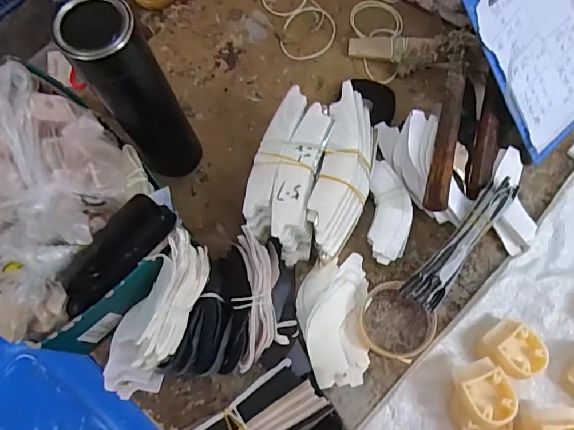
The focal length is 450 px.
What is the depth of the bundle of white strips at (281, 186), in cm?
51.7
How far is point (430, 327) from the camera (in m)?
0.50
